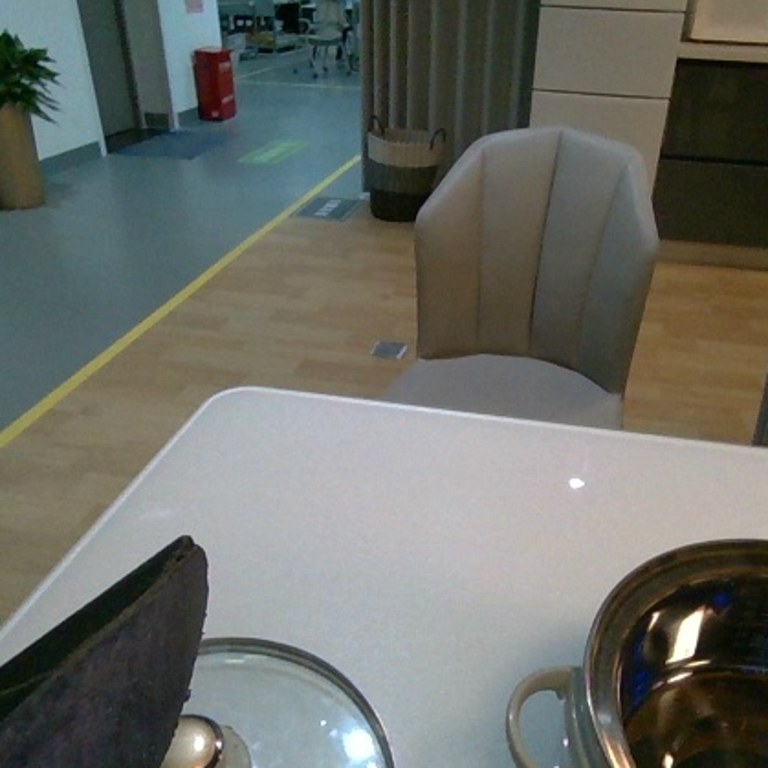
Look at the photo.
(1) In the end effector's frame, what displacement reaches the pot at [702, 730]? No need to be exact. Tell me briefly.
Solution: Approximately 14 cm right, 30 cm down and 20 cm forward.
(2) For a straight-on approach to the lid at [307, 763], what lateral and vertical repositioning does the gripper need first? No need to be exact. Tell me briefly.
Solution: 9 cm left and 34 cm down, then it's aligned.
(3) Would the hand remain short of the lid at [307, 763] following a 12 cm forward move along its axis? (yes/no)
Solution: yes
